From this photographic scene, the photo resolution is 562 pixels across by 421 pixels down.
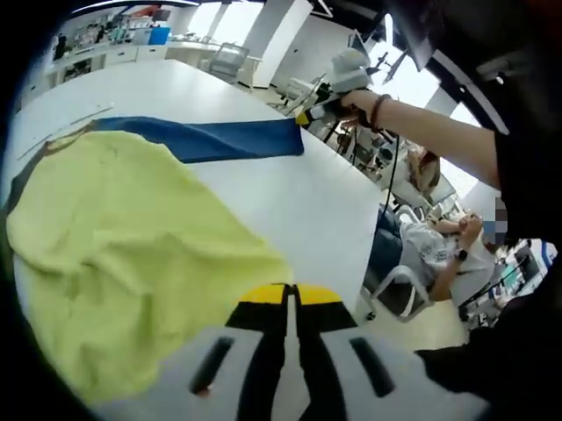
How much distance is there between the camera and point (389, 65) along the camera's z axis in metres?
1.07

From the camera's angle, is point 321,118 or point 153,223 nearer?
point 153,223

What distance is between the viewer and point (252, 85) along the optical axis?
3.28 m

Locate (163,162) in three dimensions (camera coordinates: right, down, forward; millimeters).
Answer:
(-157, -55, 189)

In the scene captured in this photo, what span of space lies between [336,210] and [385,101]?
19.4 centimetres

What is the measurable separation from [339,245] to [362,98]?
0.22 meters

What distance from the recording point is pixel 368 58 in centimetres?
20.2

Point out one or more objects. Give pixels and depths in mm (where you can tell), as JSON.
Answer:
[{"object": "yellow cloth", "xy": [123, 246]}, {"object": "white table", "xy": [290, 202], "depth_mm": 266}]

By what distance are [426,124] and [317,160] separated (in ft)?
0.84

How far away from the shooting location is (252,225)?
0.687 ft

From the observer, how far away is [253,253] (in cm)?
18.2

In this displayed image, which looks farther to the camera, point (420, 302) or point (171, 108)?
point (420, 302)

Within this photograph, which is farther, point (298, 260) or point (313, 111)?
point (313, 111)

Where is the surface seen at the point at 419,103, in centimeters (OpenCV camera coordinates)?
(285.2, -226.3, 281.5)

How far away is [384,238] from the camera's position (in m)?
0.68

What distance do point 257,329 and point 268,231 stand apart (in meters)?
0.15

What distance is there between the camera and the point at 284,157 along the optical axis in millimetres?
346

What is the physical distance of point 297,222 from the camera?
245mm
